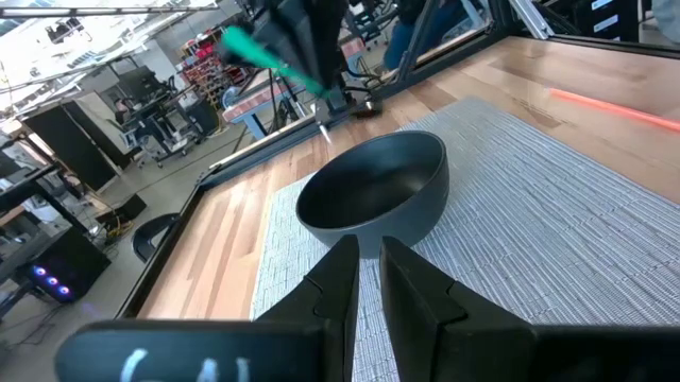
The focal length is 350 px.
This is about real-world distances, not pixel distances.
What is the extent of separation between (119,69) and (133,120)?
0.65 metres

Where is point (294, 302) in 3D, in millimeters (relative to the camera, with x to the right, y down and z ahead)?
(-9, 20, 64)

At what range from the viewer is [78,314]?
9.284ft

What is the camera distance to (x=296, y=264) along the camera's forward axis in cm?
39.5

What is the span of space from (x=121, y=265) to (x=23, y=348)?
88.8 centimetres

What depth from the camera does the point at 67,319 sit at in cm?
283.2

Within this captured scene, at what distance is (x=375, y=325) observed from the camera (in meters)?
0.28

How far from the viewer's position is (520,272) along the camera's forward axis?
0.837 ft

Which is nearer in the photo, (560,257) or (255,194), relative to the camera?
(560,257)

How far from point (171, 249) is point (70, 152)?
3.71 meters

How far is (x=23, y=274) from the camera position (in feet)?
9.58

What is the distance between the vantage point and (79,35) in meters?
4.05

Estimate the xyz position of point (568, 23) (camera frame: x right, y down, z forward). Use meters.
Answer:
(0.409, -0.309, 0.615)

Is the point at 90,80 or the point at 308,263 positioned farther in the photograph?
the point at 90,80

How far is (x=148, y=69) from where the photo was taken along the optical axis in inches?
170.86

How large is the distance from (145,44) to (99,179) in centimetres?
189.6

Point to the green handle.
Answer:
(260, 52)
